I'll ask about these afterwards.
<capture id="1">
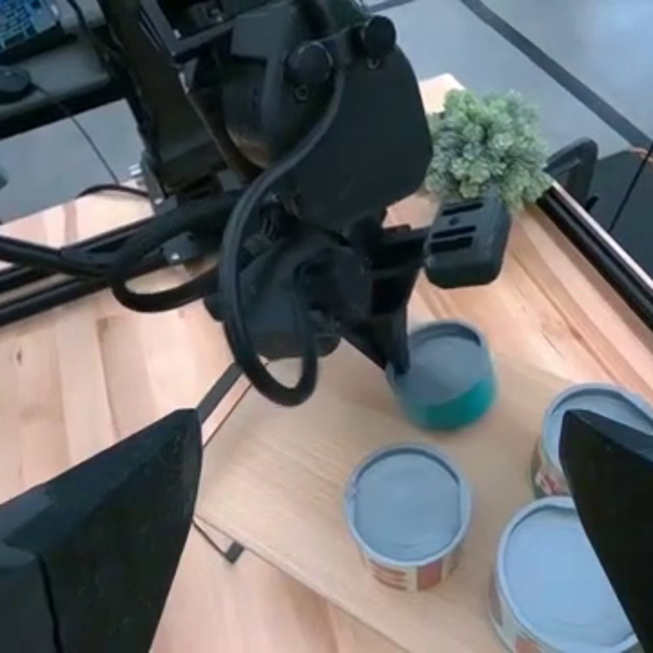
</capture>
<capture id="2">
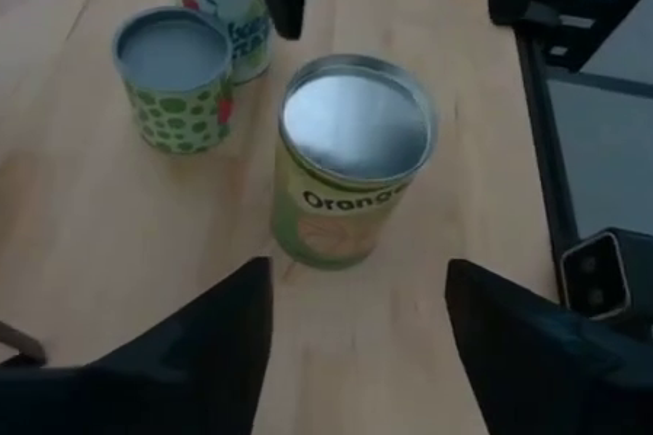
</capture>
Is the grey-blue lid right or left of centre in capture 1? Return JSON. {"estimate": "right"}
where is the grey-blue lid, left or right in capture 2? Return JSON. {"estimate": "left"}
